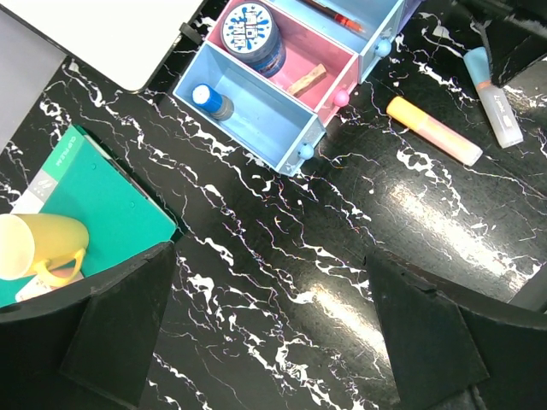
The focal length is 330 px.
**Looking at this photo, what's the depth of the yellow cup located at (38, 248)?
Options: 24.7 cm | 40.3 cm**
40.3 cm

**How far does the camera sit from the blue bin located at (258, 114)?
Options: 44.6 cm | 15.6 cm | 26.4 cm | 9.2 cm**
44.6 cm

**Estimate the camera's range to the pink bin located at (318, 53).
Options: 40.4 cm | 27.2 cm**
40.4 cm

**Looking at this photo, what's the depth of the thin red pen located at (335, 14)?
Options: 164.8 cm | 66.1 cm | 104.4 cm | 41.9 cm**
41.9 cm

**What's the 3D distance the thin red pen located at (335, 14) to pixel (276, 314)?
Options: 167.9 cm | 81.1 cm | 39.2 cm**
39.2 cm

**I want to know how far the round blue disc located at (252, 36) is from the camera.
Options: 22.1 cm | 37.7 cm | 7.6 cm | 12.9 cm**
37.7 cm

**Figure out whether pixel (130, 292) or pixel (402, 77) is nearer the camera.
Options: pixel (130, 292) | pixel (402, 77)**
pixel (130, 292)

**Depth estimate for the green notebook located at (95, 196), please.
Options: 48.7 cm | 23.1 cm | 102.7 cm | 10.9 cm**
48.7 cm

